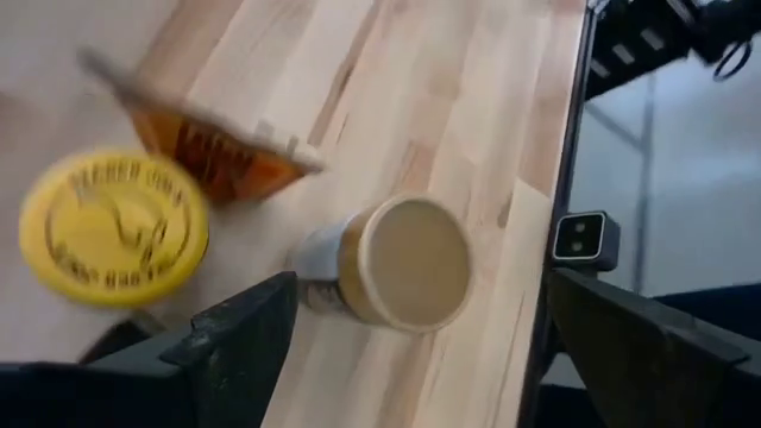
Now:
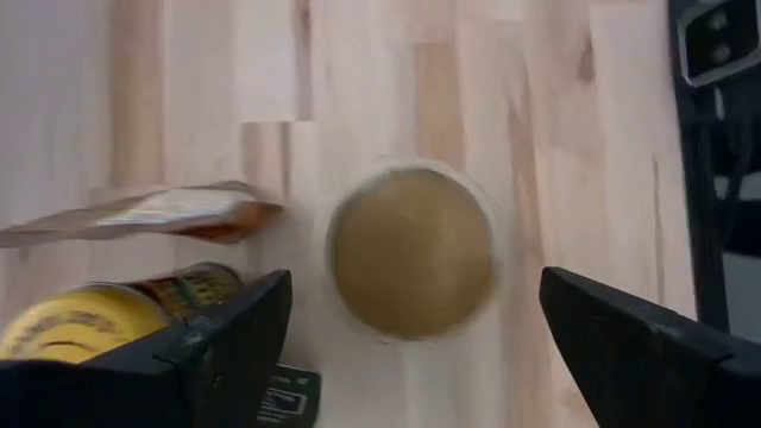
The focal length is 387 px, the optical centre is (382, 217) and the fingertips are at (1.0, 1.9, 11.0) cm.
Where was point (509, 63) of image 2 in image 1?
[461, 187]
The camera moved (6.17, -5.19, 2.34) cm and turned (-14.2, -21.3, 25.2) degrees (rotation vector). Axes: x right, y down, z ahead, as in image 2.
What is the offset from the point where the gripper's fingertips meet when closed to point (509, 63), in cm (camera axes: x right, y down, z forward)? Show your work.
Same point in image 1: (461, 187)
Lens distortion: small
With the camera's turn undone = (461, 187) rotated by (14.2, 21.3, -25.2) degrees = (588, 0)
Disparity in x = 588 - 509 = 79 px
Pixels from centre = 588 - 382 = 206 px
Depth = (focal length · move right - pixels from centre · move ahead) / disparity = (387 · 6.17 - 206 · 2.34) / 79 = (2387.79 - 482.04) / 79 = 1905.75 / 79 = 24.1 cm
Right of the camera = (x - centre x) · depth / focal length = (509 - 382) · 24.1 / 387 = 7.9 cm
Down from the camera = (y - centre y) · depth / focal length = (63 - 217) · 24.1 / 387 = -9.6 cm
Offset = (right, down, depth) - fingertips = (7.9, -9.6, 24.1) - (1.0, 1.9, 11.0) = (6.9, -11.5, 13.1) cm
Is that point where the fingertips would close? no
